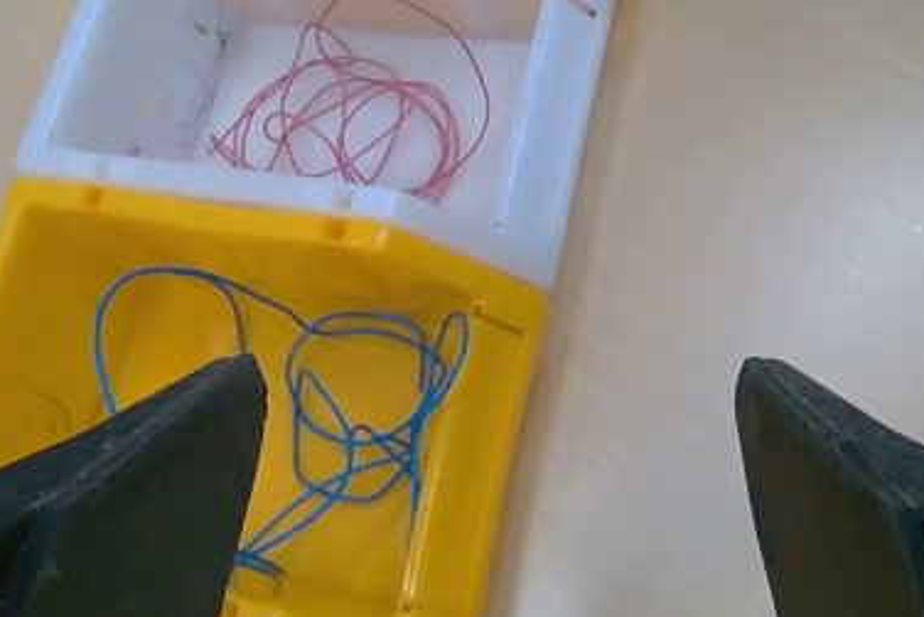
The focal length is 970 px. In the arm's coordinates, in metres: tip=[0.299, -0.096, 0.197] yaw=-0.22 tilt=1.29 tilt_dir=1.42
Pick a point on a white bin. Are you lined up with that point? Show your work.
White bin: at (541, 131)
Where the gripper would land if lowered vertically: (649, 525)
Error right in the image ≈ -0.025 m
Error up in the image ≈ 0.126 m
Image right, in the arm's axes = (cos(yaw), sin(yaw)) = (cos(-0.22), sin(-0.22)) = (0.976, -0.218)
Image up, in the arm's axes = (-sin(yaw), cos(yaw)) = (0.218, 0.976)
Move = error right × image right + error up × image up = -0.025 × (0.976, -0.218) + 0.126 × (0.218, 0.976) = (0.003, 0.128) m
Target = tip + move = (0.299, -0.096) + (0.003, 0.128) = (0.302, 0.032) m
Length of the move = √(0.003² + 0.128²) = 0.128 m
Lined up (within 0.02 m)? 0.128 ≥ 0.02, so no
